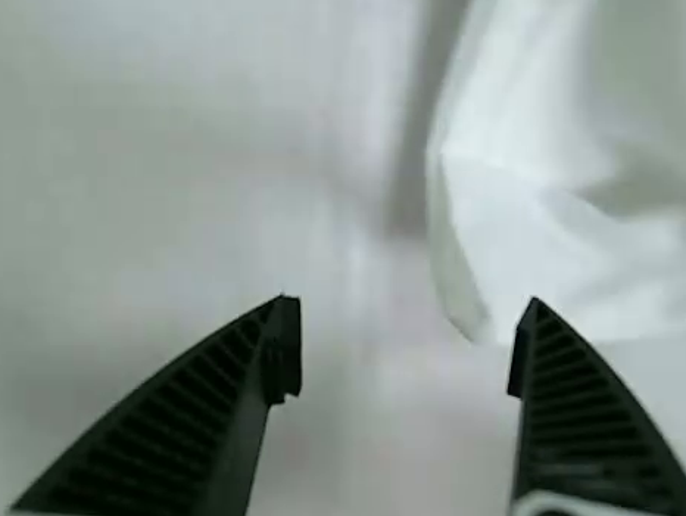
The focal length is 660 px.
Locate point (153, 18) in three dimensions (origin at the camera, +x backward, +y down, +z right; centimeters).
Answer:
(-16.9, -6.2, -4.9)

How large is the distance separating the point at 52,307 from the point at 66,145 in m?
0.049

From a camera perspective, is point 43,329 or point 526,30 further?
point 43,329

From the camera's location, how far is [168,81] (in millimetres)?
173

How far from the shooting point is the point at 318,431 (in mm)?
197

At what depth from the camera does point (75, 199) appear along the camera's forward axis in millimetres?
186

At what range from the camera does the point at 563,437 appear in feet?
0.303

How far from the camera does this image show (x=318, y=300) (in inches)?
7.27

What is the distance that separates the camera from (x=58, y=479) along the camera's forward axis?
0.280ft

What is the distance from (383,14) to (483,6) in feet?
0.078

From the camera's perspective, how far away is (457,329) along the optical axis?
0.597ft

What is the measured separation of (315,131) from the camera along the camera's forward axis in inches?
6.74

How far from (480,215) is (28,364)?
14.2cm

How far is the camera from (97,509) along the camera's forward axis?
0.270 ft

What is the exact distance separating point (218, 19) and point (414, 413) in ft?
0.392

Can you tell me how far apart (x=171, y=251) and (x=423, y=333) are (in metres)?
0.074

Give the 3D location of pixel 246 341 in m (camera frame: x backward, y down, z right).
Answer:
(-0.119, 0.015, -0.017)

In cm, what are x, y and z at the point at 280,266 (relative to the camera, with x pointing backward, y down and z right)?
(-18.3, 0.2, -1.7)

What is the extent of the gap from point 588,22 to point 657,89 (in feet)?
0.074
